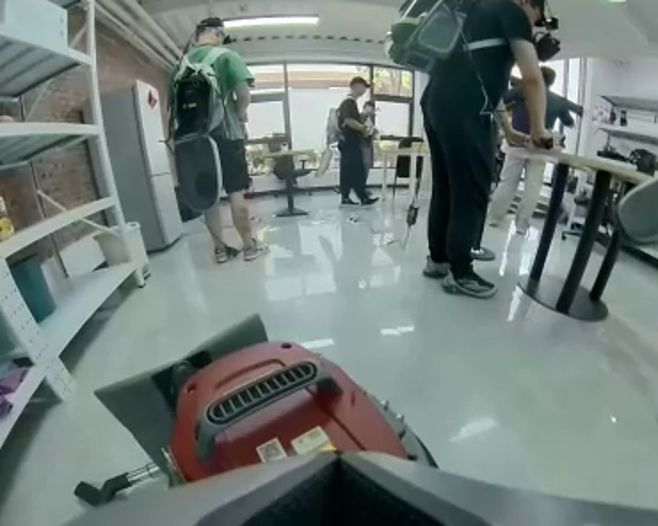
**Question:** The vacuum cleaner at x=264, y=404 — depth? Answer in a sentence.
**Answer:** The vacuum cleaner at x=264, y=404 has a depth from the camera of 7.7 in.

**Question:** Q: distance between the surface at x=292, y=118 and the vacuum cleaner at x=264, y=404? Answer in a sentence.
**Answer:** The surface at x=292, y=118 and the vacuum cleaner at x=264, y=404 sit about 225.9 in from each other.

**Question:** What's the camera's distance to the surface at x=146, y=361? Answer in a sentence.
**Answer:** The distance between the lens and the surface at x=146, y=361 is 36.0 in.

